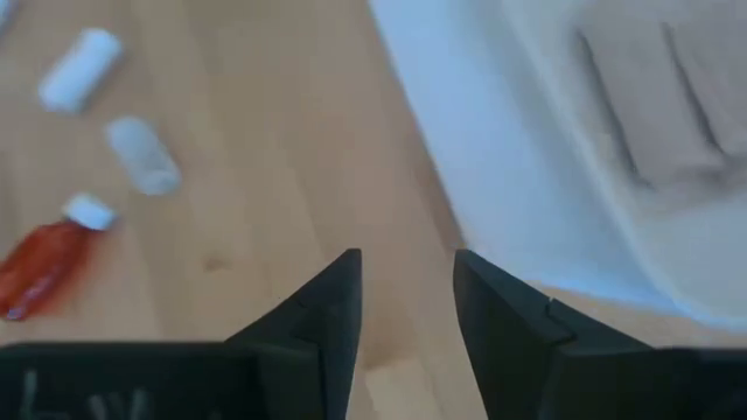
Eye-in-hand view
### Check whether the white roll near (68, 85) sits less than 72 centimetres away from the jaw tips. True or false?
true

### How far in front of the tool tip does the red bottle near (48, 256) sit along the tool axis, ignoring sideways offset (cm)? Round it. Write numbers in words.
fifteen centimetres

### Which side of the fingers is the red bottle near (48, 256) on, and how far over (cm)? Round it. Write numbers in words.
left by twenty-five centimetres

